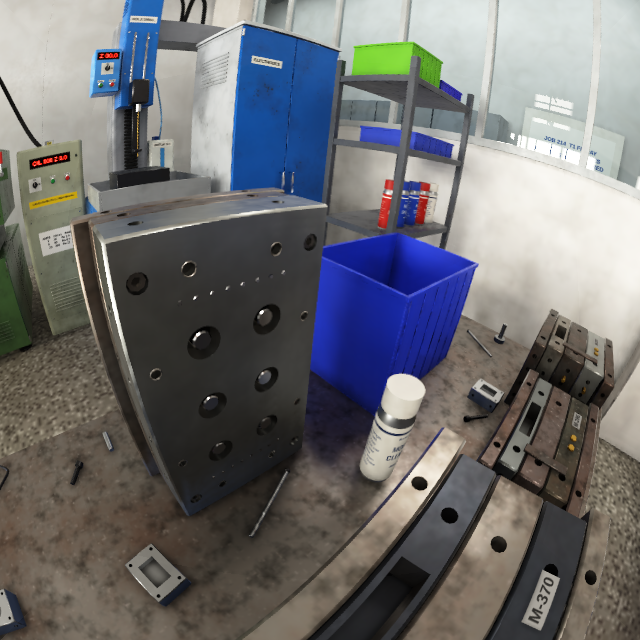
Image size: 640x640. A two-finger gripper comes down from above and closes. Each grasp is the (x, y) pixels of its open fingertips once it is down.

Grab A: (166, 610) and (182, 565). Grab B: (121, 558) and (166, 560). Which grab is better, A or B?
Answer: A

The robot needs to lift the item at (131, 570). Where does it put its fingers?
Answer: [[141, 592], [178, 561]]

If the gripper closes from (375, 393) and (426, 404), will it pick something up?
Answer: Yes

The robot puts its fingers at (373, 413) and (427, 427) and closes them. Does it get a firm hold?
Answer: No

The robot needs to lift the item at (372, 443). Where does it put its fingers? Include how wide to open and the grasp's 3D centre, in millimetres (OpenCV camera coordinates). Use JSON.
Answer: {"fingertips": [[376, 394], [425, 410]], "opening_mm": 80, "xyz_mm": [124, 126, 485]}

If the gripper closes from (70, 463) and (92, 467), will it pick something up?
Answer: Yes

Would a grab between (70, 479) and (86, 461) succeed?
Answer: No

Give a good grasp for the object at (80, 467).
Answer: [[69, 466], [88, 474]]

